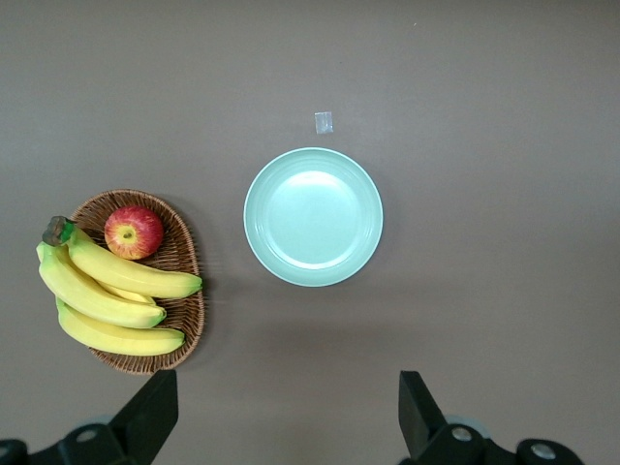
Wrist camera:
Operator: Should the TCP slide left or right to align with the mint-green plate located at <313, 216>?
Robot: Right, that's it.
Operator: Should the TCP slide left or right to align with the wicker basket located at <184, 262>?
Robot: Left, that's it.
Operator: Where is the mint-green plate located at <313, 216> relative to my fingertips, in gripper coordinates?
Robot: The gripper should go 0.4 in right, 2.3 in up and 15.5 in forward.
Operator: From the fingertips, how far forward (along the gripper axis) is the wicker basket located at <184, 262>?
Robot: That'd be 15.6 in.
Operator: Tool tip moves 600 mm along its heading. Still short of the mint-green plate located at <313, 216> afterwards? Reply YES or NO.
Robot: NO
